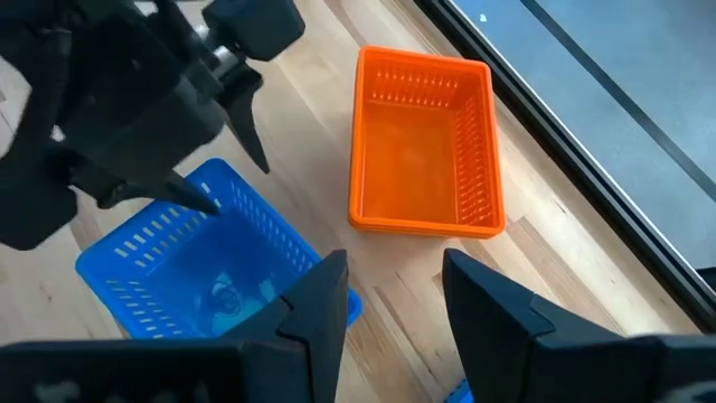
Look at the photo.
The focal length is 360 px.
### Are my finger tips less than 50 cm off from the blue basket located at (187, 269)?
Yes

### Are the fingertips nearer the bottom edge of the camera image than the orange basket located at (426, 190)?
Yes

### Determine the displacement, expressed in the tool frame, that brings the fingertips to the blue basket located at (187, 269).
Left: 15.0 cm, then down: 9.3 cm, then forward: 15.1 cm

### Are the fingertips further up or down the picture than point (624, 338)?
Up

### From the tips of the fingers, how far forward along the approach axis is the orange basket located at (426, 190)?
22.3 cm

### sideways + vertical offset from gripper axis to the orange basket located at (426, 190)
Right: 4.7 cm, then down: 5.2 cm

